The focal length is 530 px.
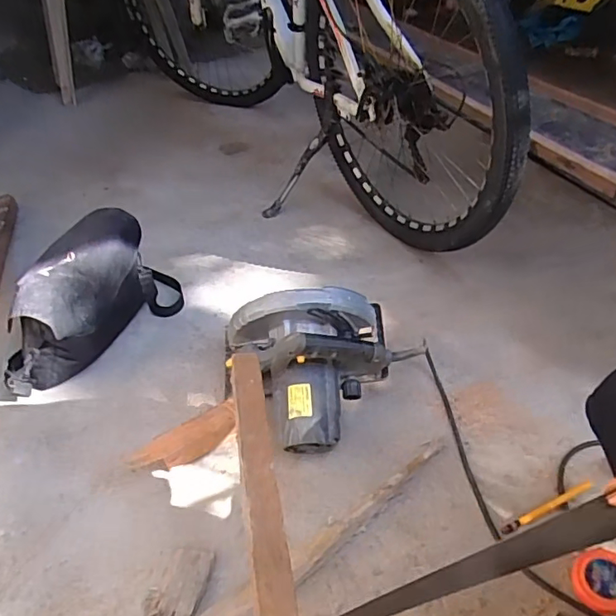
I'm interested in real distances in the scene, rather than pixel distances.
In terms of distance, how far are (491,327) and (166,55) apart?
1648 millimetres

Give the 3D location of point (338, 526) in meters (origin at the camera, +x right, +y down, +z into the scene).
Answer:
(0.040, 0.288, 0.692)

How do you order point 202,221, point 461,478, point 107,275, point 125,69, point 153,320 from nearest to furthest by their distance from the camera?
point 461,478, point 107,275, point 153,320, point 202,221, point 125,69

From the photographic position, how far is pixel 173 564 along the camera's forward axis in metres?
0.677

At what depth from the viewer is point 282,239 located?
1264 millimetres

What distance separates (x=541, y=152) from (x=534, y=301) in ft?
2.089

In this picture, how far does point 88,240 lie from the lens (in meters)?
0.940

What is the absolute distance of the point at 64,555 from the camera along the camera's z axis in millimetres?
695

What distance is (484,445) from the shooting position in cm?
81.1

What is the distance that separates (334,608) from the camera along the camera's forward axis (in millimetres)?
635

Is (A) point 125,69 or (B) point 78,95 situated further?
(A) point 125,69

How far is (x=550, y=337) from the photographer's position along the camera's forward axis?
998 mm

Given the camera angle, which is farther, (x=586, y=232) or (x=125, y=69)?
(x=125, y=69)

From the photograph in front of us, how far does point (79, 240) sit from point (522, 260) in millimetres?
932

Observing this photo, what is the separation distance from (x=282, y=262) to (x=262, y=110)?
3.196ft

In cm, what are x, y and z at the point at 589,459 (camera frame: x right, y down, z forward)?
(41.8, 22.5, 78.3)

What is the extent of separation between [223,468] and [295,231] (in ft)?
2.204

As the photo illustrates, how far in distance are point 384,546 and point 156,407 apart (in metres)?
0.432

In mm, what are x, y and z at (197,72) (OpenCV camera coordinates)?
(-481, -1025, 2289)

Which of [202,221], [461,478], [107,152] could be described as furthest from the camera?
[107,152]

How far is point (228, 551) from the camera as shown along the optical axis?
27.37 inches

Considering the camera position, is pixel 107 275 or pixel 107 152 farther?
pixel 107 152

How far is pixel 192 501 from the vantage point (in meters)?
0.755
